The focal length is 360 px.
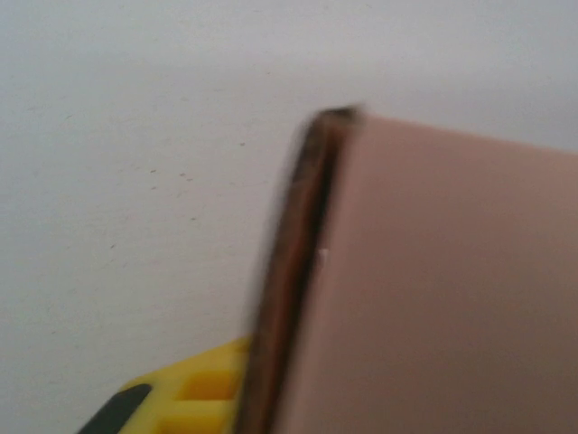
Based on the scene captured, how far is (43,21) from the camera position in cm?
13.1

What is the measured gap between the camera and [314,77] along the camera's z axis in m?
0.14

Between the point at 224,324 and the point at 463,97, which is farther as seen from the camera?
the point at 463,97

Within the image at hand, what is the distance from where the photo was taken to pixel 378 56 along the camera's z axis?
6.01 inches

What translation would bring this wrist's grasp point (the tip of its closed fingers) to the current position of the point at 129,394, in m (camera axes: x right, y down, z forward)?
(-0.030, -0.003, -0.031)

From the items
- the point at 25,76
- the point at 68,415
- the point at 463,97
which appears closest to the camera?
the point at 68,415

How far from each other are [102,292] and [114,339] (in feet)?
0.05

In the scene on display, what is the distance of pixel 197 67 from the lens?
0.14 metres

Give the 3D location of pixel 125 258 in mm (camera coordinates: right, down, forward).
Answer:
(-53, 14, 116)

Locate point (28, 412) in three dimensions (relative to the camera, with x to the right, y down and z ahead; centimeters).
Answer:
(-7.5, 5.7, 10.2)

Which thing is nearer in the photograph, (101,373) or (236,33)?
(101,373)

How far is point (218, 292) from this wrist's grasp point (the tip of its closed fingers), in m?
0.04

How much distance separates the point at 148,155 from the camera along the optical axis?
0.12 meters

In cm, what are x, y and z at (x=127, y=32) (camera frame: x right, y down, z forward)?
(-6.1, -7.1, 13.5)

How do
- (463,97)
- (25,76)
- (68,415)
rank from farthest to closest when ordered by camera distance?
(463,97)
(25,76)
(68,415)

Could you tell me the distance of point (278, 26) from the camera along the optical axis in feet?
0.48

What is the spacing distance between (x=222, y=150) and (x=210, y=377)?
8.2cm

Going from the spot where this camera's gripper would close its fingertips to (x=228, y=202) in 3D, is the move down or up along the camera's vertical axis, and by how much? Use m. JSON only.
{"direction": "up", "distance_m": 0.040}

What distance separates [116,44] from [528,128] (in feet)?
0.58

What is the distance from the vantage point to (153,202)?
0.12 m

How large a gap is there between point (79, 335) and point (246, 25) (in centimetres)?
13.0

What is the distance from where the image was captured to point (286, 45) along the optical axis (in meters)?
0.15

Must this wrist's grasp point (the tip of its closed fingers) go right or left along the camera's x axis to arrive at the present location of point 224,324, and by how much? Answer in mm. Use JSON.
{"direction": "left", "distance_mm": 22}

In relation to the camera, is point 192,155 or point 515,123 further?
point 515,123

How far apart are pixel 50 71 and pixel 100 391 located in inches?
4.37

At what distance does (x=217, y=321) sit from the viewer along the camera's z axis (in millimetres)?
116

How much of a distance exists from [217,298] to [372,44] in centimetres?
12.4
